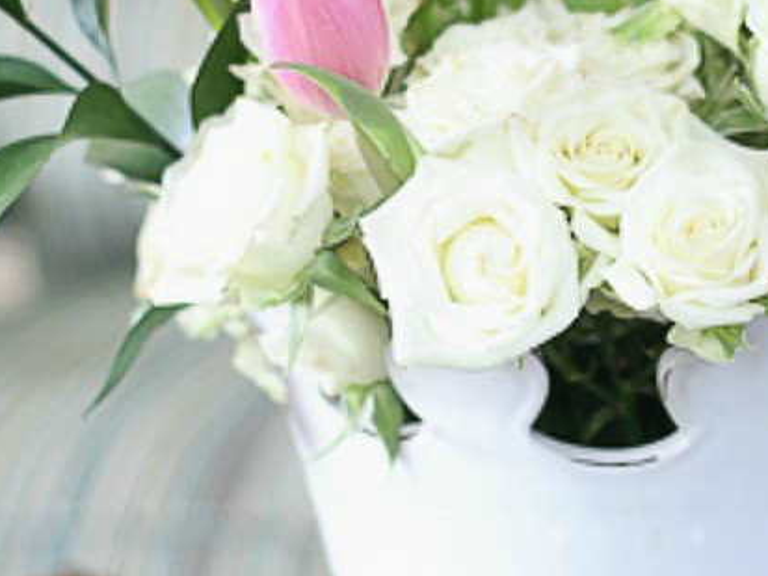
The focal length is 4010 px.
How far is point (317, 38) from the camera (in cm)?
98.9
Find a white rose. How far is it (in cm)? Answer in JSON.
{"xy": [471, 266], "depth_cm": 98.7}
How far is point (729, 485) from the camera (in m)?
1.04
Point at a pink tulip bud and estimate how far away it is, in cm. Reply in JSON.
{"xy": [317, 2], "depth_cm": 98.2}
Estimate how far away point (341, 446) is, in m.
1.08
